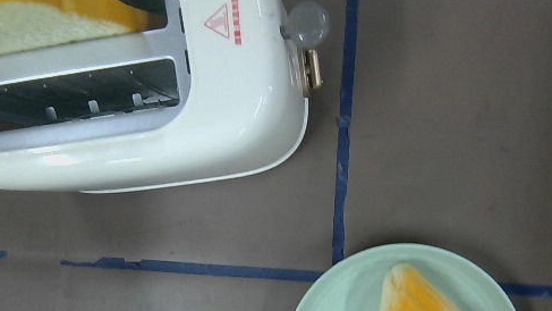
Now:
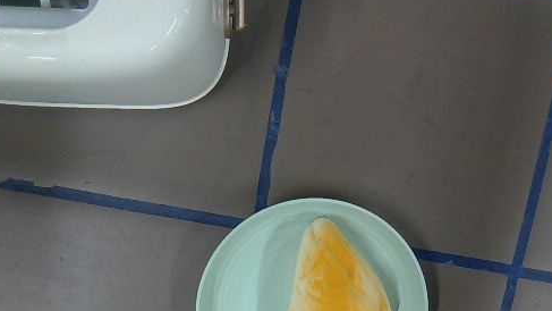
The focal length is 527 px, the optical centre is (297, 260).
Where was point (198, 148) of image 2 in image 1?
[271, 208]
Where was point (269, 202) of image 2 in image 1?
[346, 253]
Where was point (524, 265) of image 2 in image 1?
out of view
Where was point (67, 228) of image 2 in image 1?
[157, 298]
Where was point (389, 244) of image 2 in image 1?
[475, 283]
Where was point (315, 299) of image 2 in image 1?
out of view
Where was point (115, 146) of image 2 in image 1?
[193, 217]
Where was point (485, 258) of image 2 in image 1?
out of view
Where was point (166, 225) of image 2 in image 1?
[247, 286]
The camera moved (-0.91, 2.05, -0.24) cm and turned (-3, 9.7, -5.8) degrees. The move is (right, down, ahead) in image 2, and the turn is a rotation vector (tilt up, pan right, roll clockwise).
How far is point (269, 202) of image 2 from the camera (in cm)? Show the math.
In image 1: (346, 253)
Lens distortion: small
Corrected for the turn = (346, 253) rotated by (3, -9.7, 5.8) degrees = (259, 226)
Disparity in y = 226 - 202 = 24 px
Pixels from centre = 226 - 260 = -34 px
Depth = (focal length * move down - pixels from centre * move ahead) / disparity = (527 * 2.05 - (-34) * (-0.24)) / 24 = (1080.35 - 8.16) / 24 = 1072.19 / 24 = 44.7 cm
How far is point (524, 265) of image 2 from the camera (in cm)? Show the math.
In image 1: out of view, so can't triangulate
Depth ~ 47.6 cm
